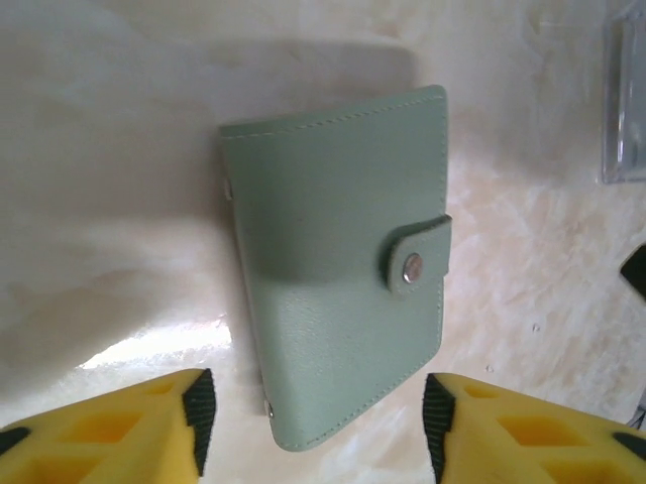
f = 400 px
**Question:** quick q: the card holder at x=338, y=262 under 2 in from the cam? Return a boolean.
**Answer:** False

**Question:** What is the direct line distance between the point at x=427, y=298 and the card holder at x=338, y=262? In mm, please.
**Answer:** roughly 49 mm

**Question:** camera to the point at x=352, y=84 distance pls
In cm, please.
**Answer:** Estimated at 12.1 cm.

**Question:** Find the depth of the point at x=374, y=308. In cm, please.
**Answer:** 12.8 cm, roughly.

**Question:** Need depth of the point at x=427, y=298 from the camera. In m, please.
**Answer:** 0.145 m or so.

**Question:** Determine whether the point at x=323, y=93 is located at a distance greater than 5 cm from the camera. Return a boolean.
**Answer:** True

